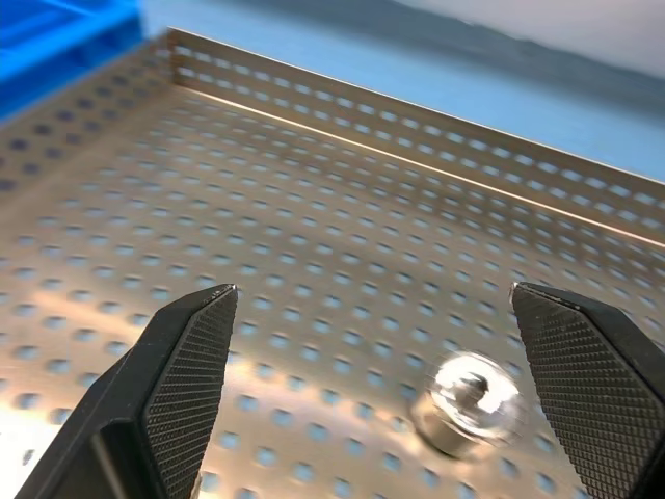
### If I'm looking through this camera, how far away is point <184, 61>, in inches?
12.1 in

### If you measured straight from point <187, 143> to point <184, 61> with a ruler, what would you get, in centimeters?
6.9 cm

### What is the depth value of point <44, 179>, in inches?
9.5 in

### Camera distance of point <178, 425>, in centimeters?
6.7 cm

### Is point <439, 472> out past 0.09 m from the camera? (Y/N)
Y

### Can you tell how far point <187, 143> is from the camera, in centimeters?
29.3 cm

